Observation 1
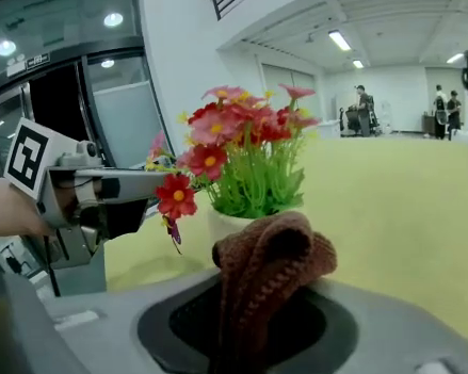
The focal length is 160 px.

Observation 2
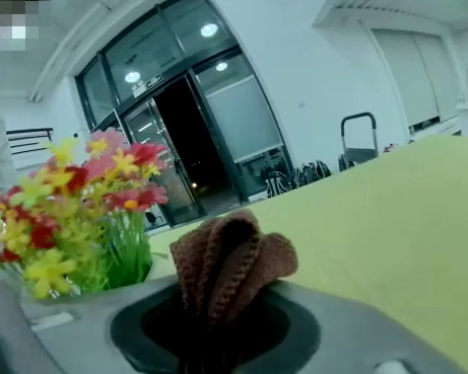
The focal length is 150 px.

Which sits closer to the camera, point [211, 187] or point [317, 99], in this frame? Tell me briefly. Point [317, 99], I think.
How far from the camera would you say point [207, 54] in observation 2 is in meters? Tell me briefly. Its depth is about 2.1 m.
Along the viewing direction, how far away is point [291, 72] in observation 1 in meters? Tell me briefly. Approximately 4.0 m.
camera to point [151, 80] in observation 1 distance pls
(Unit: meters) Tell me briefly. I'd estimate 2.1 m.
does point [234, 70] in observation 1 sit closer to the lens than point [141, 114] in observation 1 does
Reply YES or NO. NO
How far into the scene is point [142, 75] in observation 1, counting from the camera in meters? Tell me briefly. Its depth is about 2.1 m.
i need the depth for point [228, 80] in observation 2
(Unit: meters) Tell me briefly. Approximately 2.4 m.
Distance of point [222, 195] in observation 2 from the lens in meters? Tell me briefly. Roughly 2.8 m.
